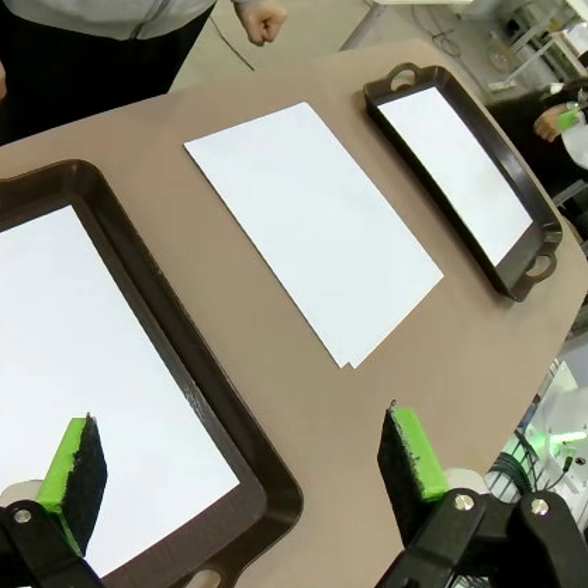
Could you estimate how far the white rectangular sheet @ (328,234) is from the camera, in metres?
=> 0.577
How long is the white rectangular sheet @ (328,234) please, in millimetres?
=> 300
